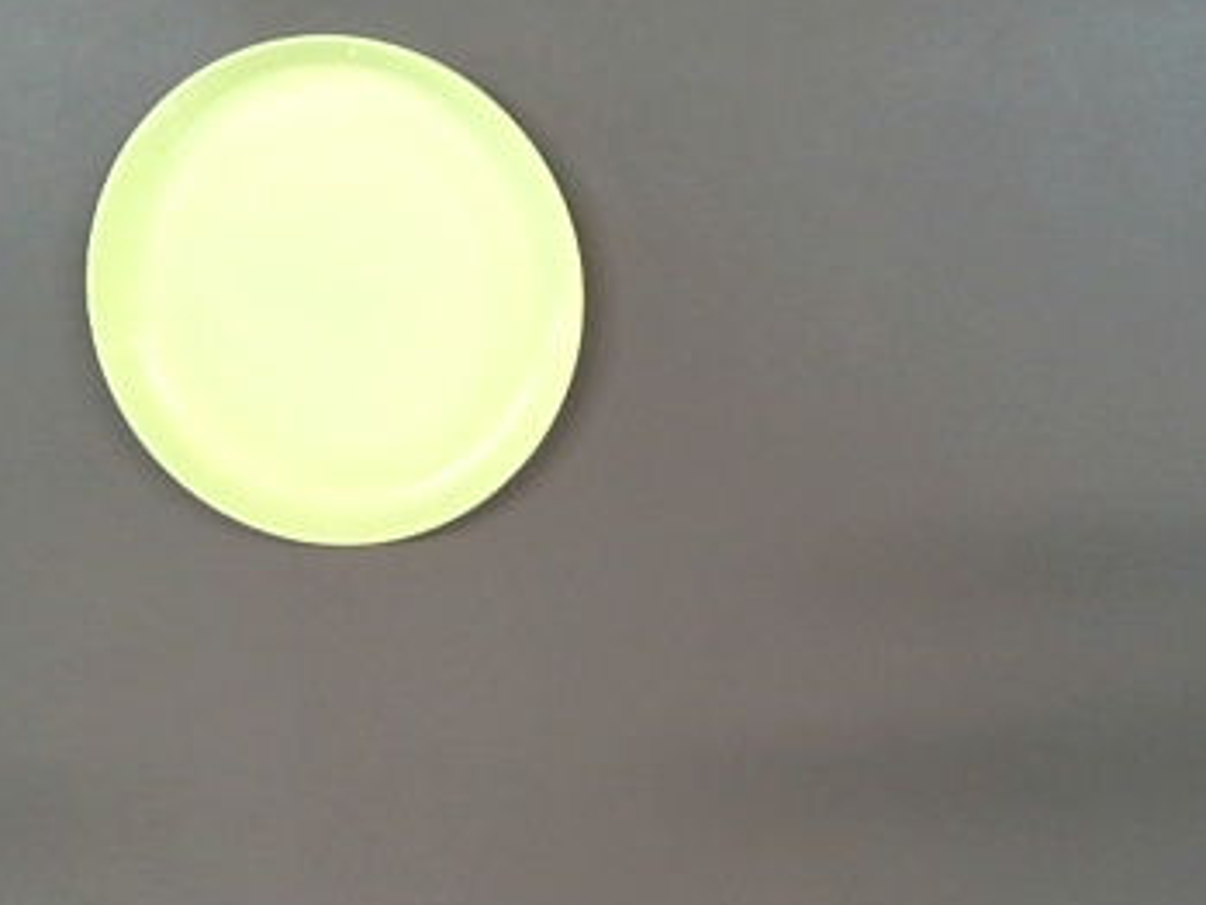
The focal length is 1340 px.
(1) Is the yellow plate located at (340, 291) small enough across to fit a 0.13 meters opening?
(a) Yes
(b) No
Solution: b
